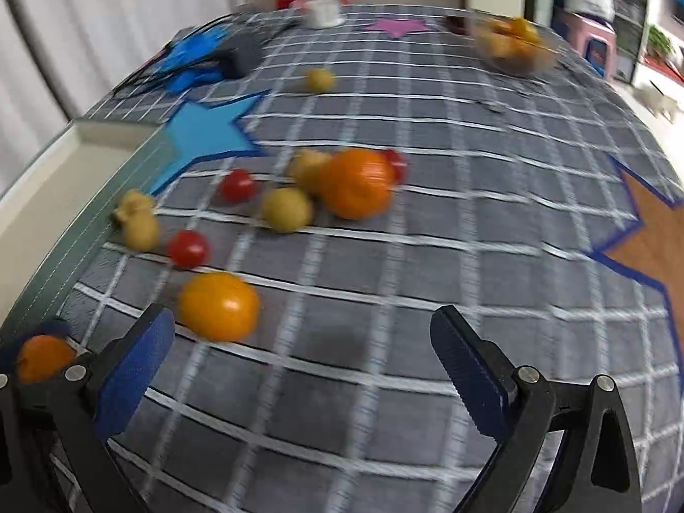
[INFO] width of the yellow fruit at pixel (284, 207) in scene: 27 mm
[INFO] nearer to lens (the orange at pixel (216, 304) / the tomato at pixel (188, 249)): The orange
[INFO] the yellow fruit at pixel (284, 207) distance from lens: 161 mm
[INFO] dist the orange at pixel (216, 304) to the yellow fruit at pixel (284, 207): 63 mm
